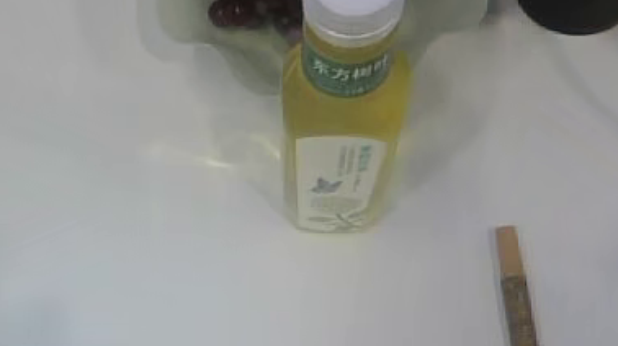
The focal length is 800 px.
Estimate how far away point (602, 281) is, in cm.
47.3
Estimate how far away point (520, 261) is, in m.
0.474
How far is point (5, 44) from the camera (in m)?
0.568
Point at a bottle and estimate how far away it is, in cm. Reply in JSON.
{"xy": [345, 80], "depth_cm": 35.5}
